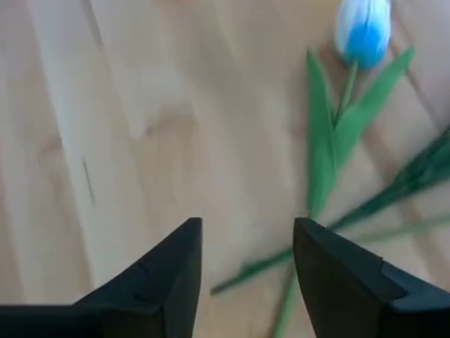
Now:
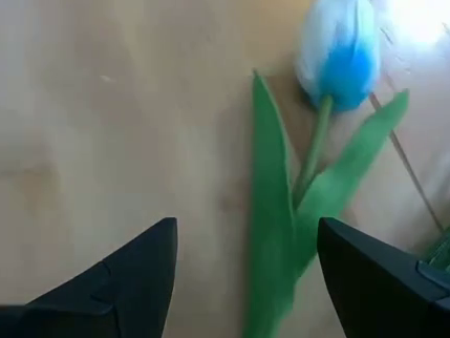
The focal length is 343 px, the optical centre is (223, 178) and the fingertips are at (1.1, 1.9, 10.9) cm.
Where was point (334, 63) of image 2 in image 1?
[355, 39]
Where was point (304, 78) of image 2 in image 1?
[339, 49]
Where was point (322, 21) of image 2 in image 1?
[347, 11]
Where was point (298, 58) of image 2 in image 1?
[334, 33]
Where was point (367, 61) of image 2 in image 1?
[377, 34]
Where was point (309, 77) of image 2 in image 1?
[341, 48]
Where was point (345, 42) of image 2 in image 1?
[361, 23]
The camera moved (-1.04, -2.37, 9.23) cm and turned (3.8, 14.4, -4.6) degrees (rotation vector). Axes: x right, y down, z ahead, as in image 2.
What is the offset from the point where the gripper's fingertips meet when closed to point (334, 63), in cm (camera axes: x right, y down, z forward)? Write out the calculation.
Match in image 1: (355, 39)
Lens distortion: small
Corrected for the turn = (355, 39) rotated by (-3.8, -14.4, 4.6) degrees = (270, 79)
Parallax in x = 270 - 334 = -64 px
Pixels from centre = 270 - 223 = 47 px
Depth = (focal length * move right - pixels from centre * move ahead) / parallax = (343 * (-1.04) - 47 * 9.23) / (-64) = (-356.72 - 433.81) / (-64) = -790.53 / (-64) = 12.4 cm
Right of the camera = (x - centre x) * depth / focal length = (334 - 223) * 12.4 / 343 = 4.0 cm
Down from the camera = (y - centre y) * depth / focal length = (63 - 178) * 12.4 / 343 = -4.2 cm
From the fingertips = (right, down, depth) - fingertips = (4.0, -4.2, 12.4) - (1.1, 1.9, 10.9) = (2.9, -6.1, 1.5) cm
Between the fingers? no
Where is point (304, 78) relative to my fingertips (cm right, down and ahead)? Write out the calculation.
Match in image 1: (339, 49)
Lens distortion: small
Corrected for the turn = (339, 49) rotated by (-3.8, -14.4, 4.6) degrees = (256, 86)
Parallax in x = 256 - 304 = -48 px
Pixels from centre = 256 - 223 = 33 px
Depth = (focal length * move right - pixels from centre * move ahead) / parallax = (343 * (-1.04) - 33 * 9.23) / (-48) = (-356.72 - 304.59) / (-48) = -661.31 / (-48) = 13.8 cm
Right of the camera = (x - centre x) * depth / focal length = (304 - 223) * 13.8 / 343 = 3.3 cm
Down from the camera = (y - centre y) * depth / focal length = (78 - 178) * 13.8 / 343 = -4.0 cm
From the fingertips = (right, down, depth) - fingertips = (3.3, -4.0, 13.8) - (1.1, 1.9, 10.9) = (2.2, -5.9, 2.9) cm
Between the fingers? no
